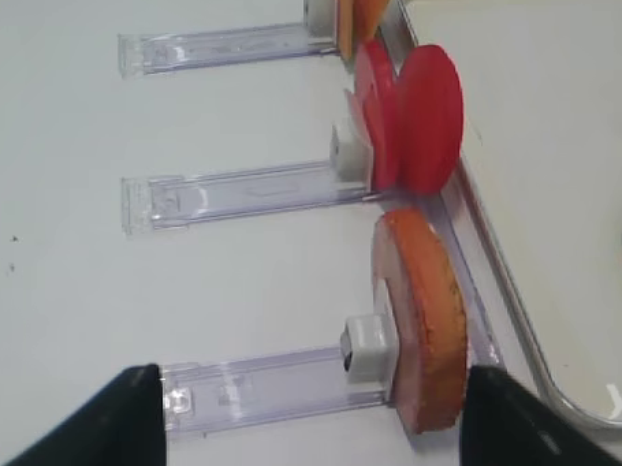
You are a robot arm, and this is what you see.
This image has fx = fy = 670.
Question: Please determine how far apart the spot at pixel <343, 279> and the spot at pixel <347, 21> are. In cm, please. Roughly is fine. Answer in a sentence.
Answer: The real-world distance between the spot at pixel <343, 279> and the spot at pixel <347, 21> is approximately 18 cm.

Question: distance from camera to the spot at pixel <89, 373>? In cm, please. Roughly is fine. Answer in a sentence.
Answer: From where the picture was taken, the spot at pixel <89, 373> is about 35 cm away.

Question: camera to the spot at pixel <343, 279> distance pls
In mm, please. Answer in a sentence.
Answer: The distance between the lens and the spot at pixel <343, 279> is 376 mm.

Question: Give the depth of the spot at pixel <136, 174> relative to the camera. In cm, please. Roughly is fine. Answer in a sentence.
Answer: The spot at pixel <136, 174> has a depth from the camera of 43 cm.

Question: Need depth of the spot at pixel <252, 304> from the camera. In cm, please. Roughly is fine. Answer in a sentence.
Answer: The camera sees the spot at pixel <252, 304> at a depth of 37 cm.

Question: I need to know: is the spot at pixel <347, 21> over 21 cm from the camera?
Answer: yes

